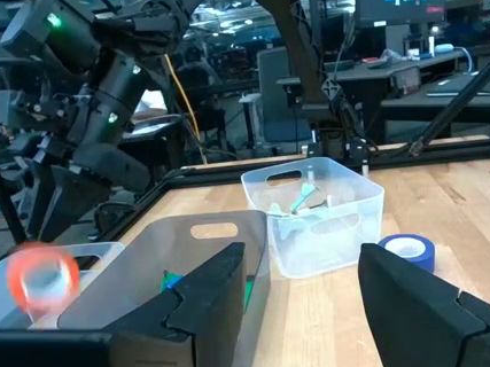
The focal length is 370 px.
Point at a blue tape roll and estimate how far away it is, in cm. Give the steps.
Pixel: (410, 247)
Opposite edges: (391, 235), (434, 259)
Size in the image = sqrt((434 - 391)**2 + (259 - 235)**2) = 49 px
True size ~ 5.1 cm
Distance from the camera = focal length * true size / size in the image = 370 * 5.1 / 49 = 38.5 cm
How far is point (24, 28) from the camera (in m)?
0.303
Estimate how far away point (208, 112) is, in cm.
342.7
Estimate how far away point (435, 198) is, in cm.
58.2
